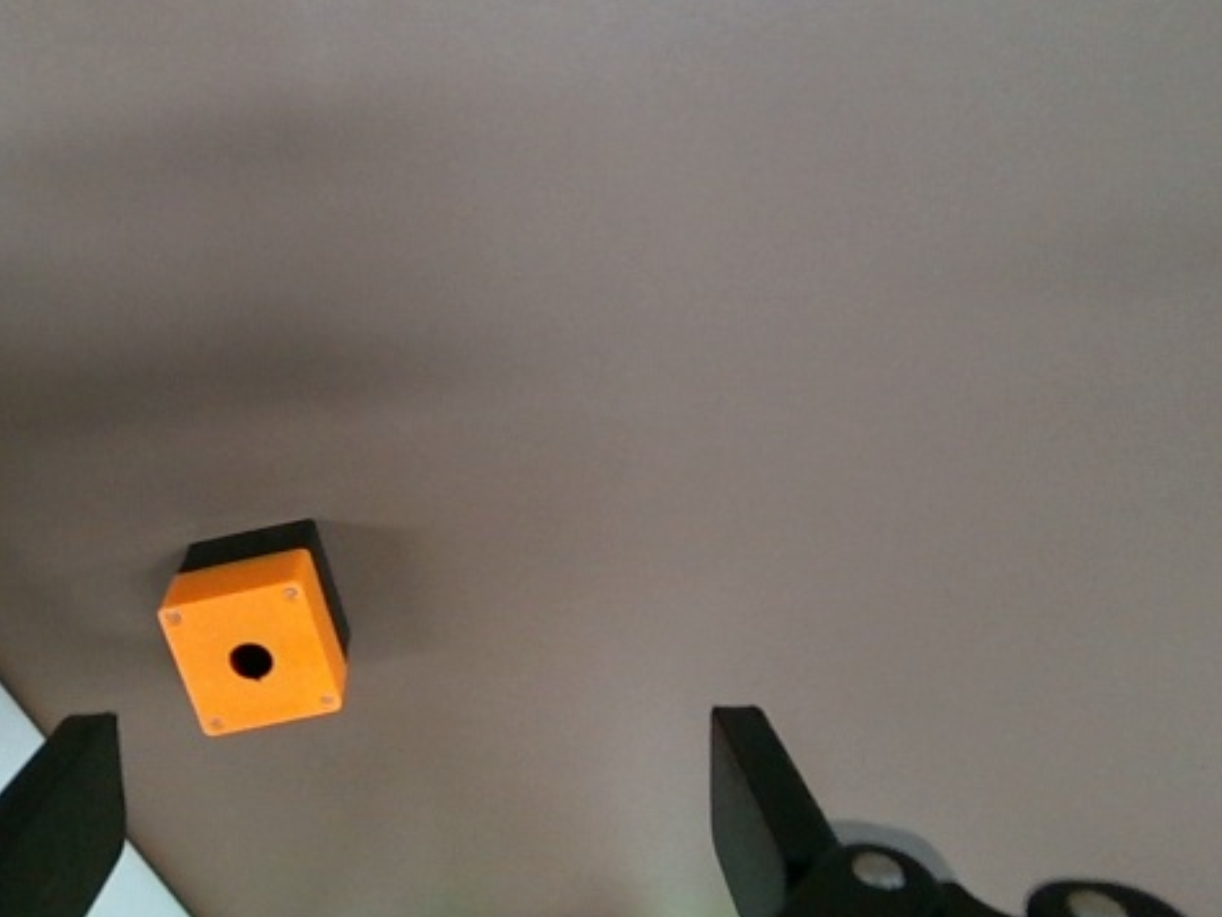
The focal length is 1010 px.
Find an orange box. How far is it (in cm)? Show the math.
Location: (255, 625)
Endpoints: (234, 537), (276, 724)
Apparent span = √((276 − 234)² + (724 − 537)²) = 192 px
Actual span ≈ 9.7 cm
Distance from the camera = focal length × actual span / apparent span = 1010 × 9.7 / 192 = 51.0 cm
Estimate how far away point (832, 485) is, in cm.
54.0
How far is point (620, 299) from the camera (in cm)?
50.0
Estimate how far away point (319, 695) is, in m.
0.498
